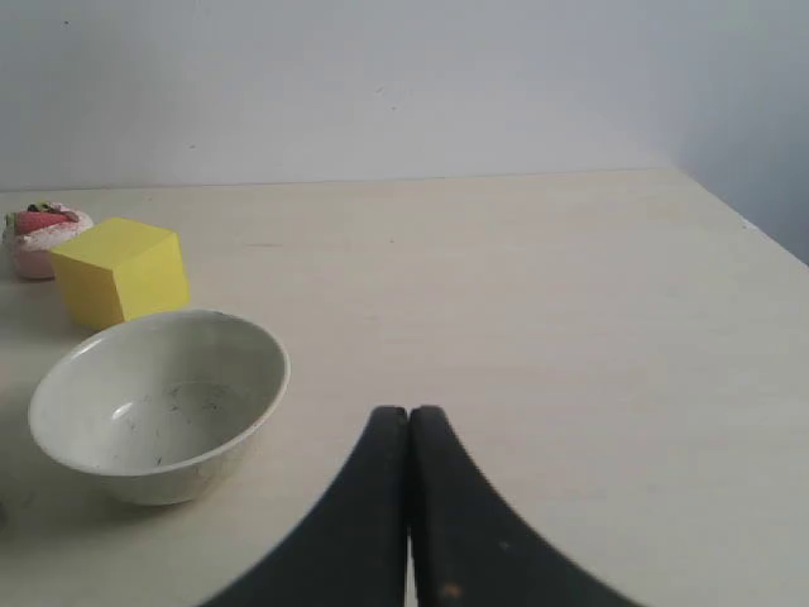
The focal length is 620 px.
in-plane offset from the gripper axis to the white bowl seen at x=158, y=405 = Left: 14.2 centimeters / down: 12.4 centimeters.
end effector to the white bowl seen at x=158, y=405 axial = 21.9 centimeters.
